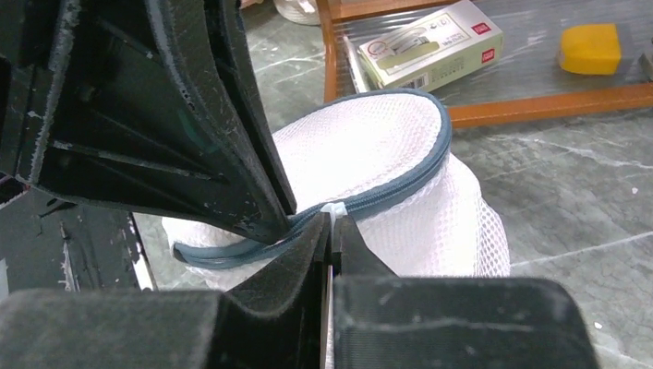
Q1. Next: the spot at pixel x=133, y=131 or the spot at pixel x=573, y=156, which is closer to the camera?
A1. the spot at pixel x=133, y=131

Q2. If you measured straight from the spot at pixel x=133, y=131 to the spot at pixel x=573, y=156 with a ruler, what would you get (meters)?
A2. 0.317 m

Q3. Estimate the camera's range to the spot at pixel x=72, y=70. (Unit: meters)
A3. 0.093 m

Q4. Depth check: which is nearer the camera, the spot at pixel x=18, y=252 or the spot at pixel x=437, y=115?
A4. the spot at pixel x=437, y=115

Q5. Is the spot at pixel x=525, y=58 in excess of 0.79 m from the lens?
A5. no

